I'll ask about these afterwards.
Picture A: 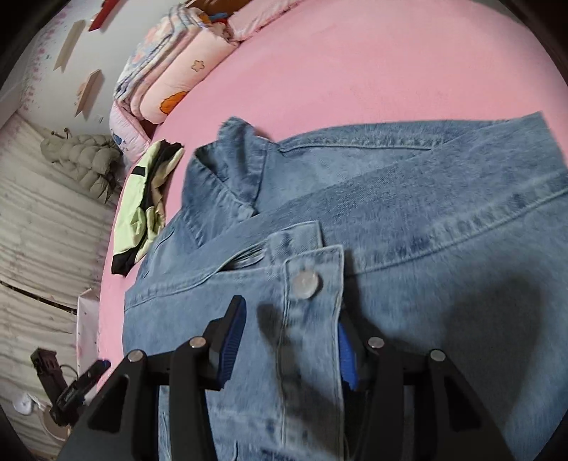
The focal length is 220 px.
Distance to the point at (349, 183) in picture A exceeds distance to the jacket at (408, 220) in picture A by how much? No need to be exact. by 3 cm
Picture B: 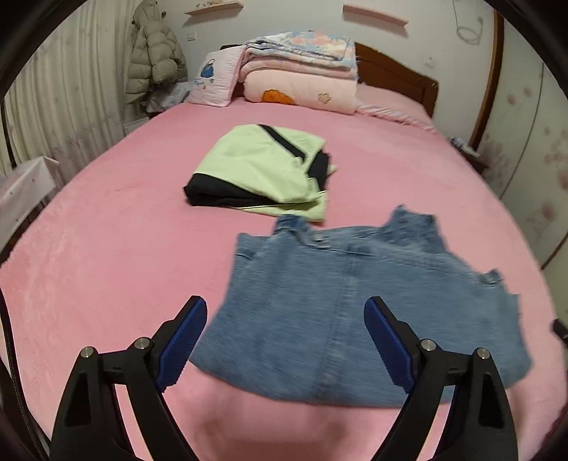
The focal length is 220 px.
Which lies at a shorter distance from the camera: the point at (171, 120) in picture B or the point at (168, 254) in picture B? The point at (168, 254) in picture B is closer to the camera.
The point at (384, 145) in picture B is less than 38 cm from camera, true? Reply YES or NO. NO
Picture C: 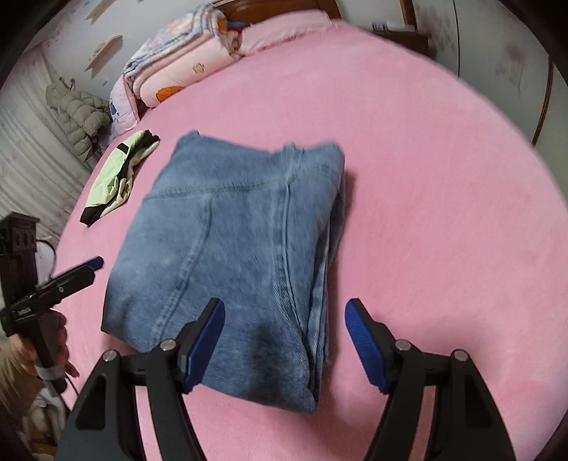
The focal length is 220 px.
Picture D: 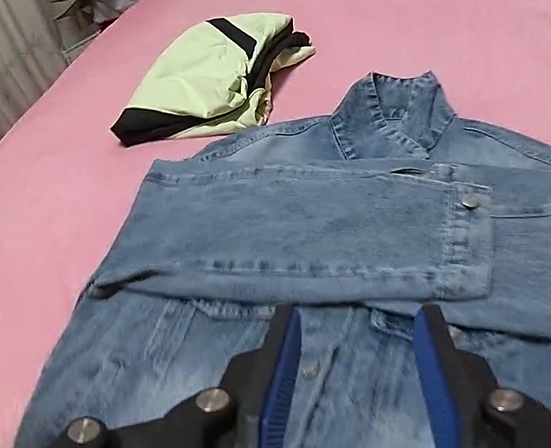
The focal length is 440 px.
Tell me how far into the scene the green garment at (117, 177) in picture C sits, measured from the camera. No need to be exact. Around 43 cm.
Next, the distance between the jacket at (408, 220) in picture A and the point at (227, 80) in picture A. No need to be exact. approx 63 cm
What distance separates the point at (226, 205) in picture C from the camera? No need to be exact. Its depth is about 21 cm.
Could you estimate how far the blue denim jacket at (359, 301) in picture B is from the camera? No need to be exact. About 25 cm from the camera.
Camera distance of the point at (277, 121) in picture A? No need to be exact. I'd estimate 24 cm.
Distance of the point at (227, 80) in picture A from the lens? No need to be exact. Depth: 48 cm.
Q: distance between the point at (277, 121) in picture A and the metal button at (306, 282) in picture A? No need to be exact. About 21 cm, straight-line.
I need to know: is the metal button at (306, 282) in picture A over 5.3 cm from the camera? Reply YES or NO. YES
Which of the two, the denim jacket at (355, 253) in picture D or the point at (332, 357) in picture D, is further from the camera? I'd go with the denim jacket at (355, 253) in picture D.
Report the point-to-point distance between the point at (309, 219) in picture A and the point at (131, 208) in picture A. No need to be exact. They're about 52 cm apart.
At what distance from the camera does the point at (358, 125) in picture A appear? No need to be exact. Around 15 cm.
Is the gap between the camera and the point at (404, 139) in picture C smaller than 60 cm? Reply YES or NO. YES
